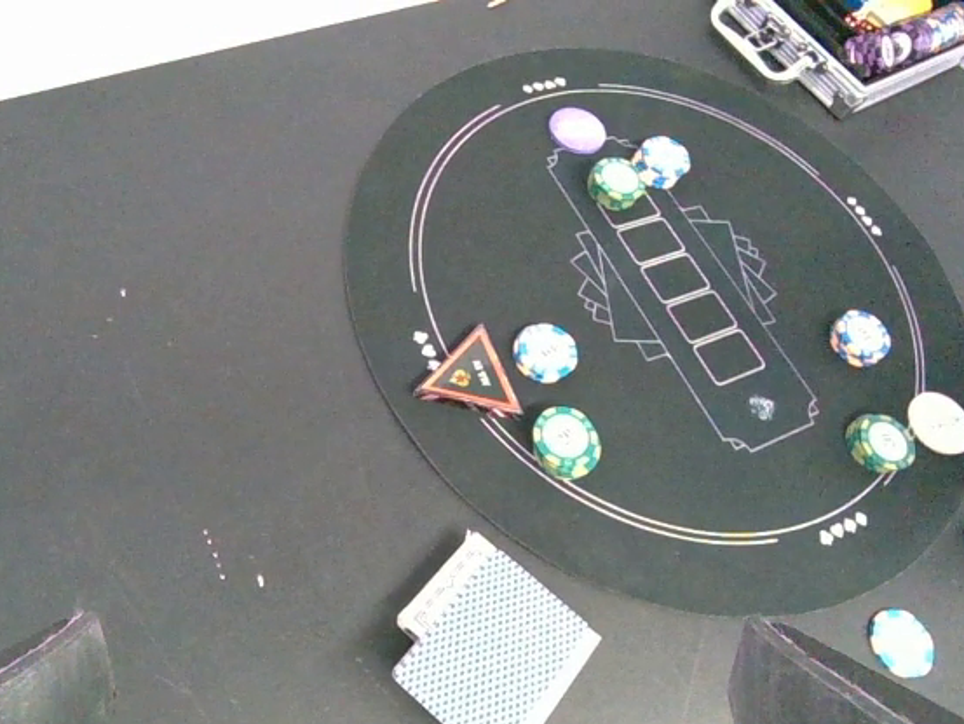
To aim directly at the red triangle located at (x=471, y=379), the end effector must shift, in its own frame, down.
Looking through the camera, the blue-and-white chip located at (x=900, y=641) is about 413 millimetres away.
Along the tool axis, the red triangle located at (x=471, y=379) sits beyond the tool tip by 328 millimetres.
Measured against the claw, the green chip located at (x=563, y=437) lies right.
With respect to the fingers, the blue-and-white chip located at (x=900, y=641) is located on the right.
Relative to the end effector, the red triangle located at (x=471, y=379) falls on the right.
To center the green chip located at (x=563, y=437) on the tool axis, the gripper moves 84 millimetres right and 115 millimetres down.
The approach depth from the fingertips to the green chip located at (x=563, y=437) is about 300 millimetres.
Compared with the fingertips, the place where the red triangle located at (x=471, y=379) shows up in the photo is higher.
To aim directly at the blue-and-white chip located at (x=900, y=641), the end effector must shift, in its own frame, down.
